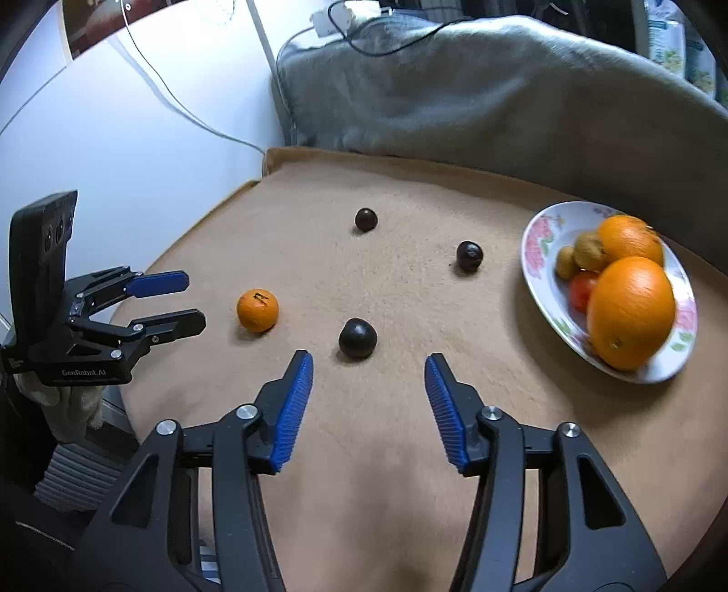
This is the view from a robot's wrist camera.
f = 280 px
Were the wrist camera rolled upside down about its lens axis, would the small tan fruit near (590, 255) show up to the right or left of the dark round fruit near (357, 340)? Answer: left
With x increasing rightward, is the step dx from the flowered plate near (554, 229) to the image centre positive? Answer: no
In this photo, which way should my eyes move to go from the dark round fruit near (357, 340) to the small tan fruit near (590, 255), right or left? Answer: right
